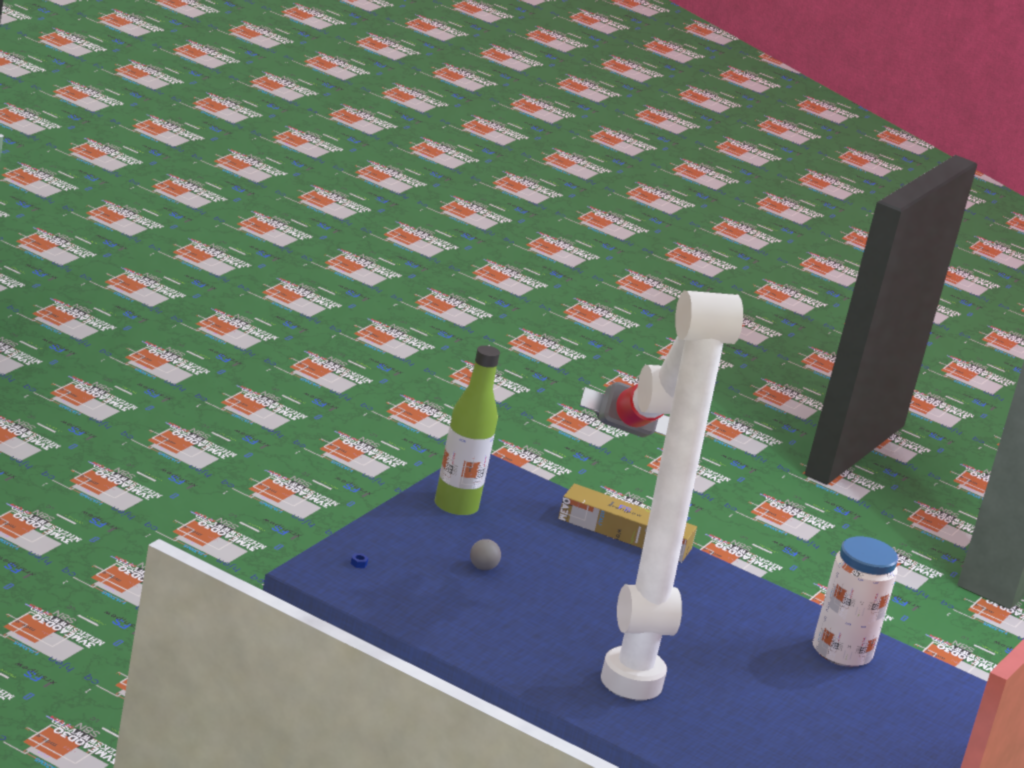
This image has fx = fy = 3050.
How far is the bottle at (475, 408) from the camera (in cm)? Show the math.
Real span ~ 23.6 cm
Opposite edges: (454, 513), (489, 346)
Apparent span = sqrt((489 - 454)**2 + (513 - 346)**2) = 171 px
Distance = focal length * real span / apparent span = 3050 * 23.6 / 171 = 420.9 cm
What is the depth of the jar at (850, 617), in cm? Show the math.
Real span ~ 16.6 cm
Opposite edges: (837, 664), (873, 539)
Apparent span = sqrt((873 - 837)**2 + (664 - 539)**2) = 130 px
Distance = focal length * real span / apparent span = 3050 * 16.6 / 130 = 389.5 cm
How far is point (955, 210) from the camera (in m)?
5.73
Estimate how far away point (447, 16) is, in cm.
758.9
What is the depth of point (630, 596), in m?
3.66
